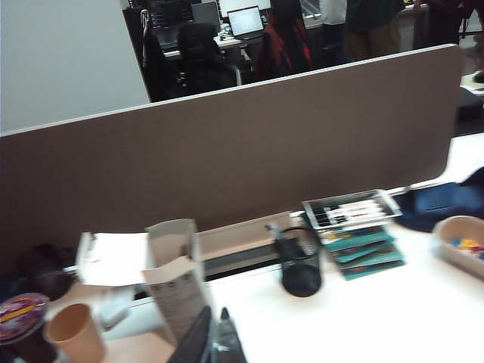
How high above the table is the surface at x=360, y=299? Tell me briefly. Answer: Its height is 0.0 centimetres.
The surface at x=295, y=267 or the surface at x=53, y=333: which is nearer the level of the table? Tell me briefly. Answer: It's the surface at x=295, y=267.
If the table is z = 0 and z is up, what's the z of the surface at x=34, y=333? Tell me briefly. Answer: It's 10.1 centimetres up.
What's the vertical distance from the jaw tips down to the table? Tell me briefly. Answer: The tips are 44.9 centimetres up.
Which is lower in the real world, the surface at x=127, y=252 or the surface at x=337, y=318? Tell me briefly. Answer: It's the surface at x=337, y=318.
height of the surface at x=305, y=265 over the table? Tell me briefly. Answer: Its height is 6.8 centimetres.
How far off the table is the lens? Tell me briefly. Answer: The camera is at 52.8 centimetres.
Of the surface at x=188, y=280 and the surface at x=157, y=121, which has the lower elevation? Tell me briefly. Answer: The surface at x=188, y=280 is lower.
